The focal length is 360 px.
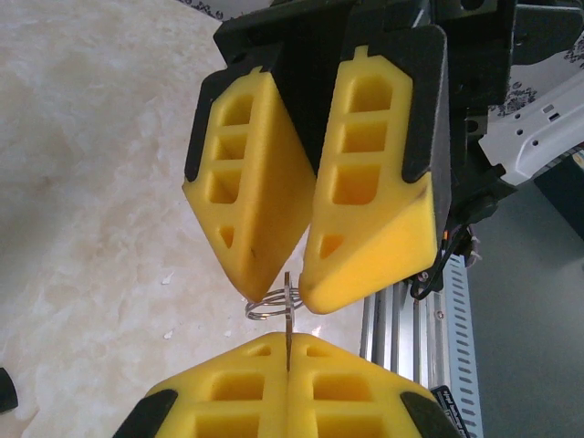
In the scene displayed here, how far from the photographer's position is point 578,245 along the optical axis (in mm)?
627

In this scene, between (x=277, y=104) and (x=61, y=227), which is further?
(x=61, y=227)

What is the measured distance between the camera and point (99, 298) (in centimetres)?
31.6

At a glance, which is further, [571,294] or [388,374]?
[571,294]

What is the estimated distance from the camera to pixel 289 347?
82 mm

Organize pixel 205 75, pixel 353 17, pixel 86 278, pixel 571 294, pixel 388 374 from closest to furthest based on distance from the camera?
pixel 388 374 < pixel 353 17 < pixel 86 278 < pixel 205 75 < pixel 571 294

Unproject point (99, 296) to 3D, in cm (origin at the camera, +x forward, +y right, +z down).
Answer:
(31.8, -16.6, 6.6)

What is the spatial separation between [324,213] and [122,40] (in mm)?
515

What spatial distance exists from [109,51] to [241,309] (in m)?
0.374

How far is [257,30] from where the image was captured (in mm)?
117

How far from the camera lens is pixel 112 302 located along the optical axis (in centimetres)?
31.9

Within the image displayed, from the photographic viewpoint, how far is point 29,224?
1.066 feet

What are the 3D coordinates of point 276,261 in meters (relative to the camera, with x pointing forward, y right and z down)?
(0.111, -0.003, 0.012)

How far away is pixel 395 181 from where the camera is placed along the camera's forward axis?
79mm

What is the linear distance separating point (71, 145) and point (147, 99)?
0.112 m

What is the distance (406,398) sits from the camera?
62 millimetres

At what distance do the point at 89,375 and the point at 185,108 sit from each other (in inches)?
12.73
